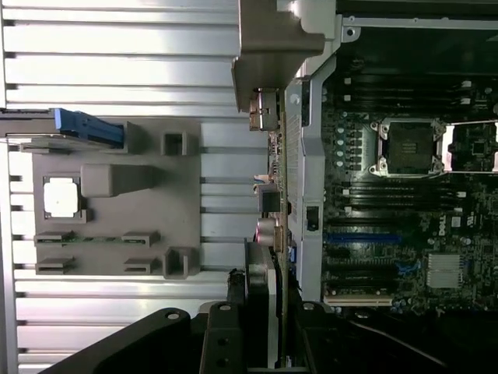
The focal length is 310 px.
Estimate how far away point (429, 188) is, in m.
0.39
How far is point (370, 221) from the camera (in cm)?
39.2
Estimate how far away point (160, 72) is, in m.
0.40
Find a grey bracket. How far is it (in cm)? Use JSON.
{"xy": [180, 260], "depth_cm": 39.2}
